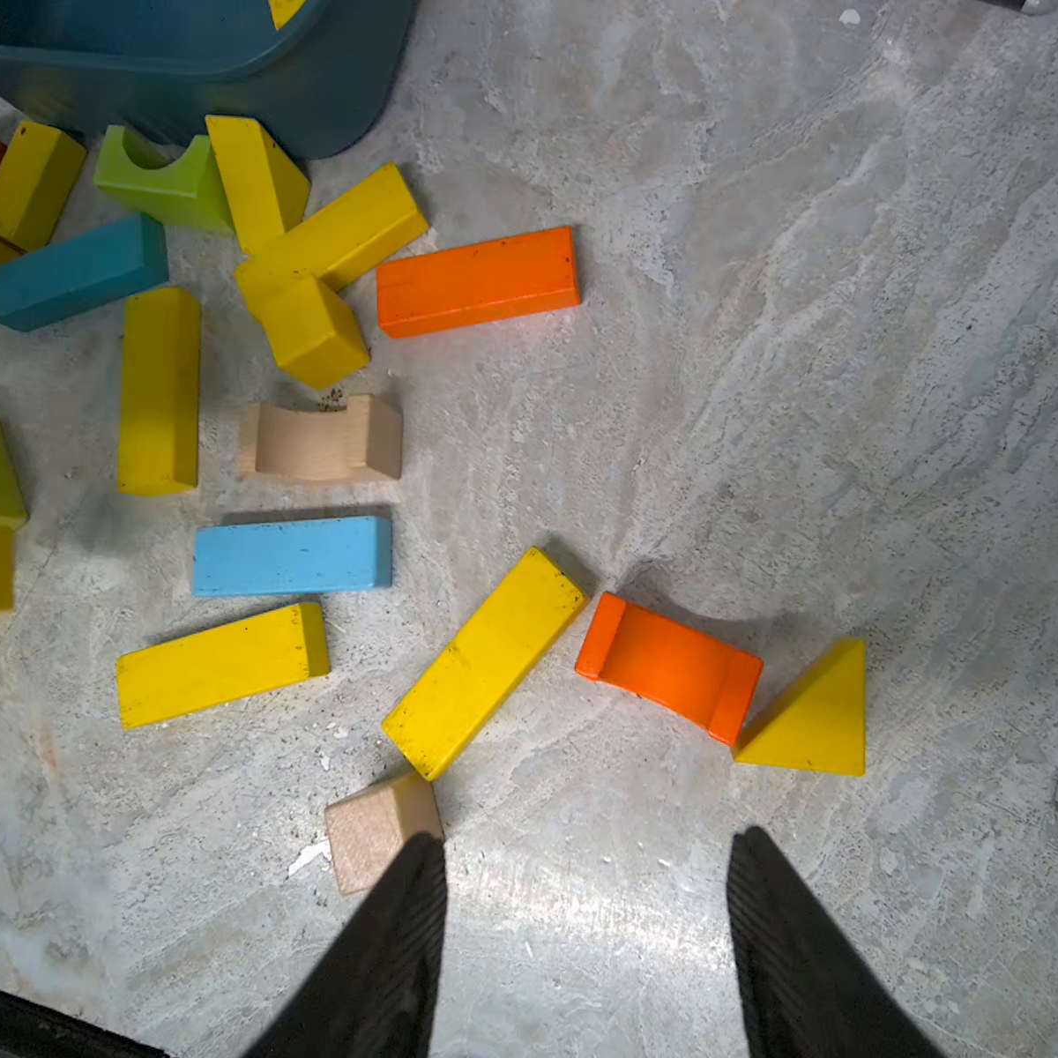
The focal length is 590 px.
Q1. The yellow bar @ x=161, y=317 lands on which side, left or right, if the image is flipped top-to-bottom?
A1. left

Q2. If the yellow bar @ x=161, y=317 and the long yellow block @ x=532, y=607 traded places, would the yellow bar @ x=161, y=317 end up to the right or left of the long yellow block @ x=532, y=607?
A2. right

